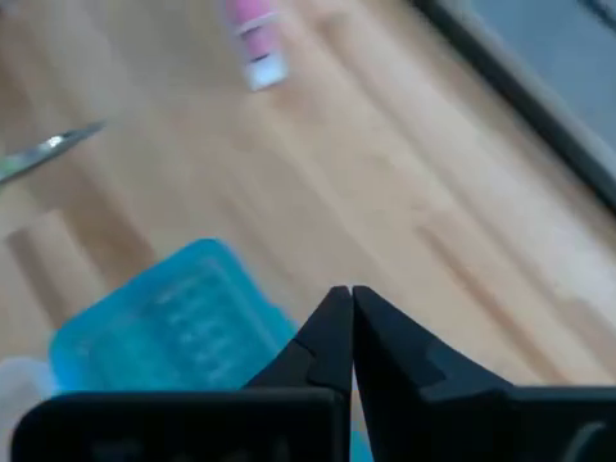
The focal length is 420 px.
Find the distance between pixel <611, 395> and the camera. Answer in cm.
3.4cm

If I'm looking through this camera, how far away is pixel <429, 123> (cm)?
38.0cm

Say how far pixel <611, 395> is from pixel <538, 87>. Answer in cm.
42.1cm

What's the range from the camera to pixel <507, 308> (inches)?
13.0in

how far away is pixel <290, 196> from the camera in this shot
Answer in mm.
352mm

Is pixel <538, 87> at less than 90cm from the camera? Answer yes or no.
yes

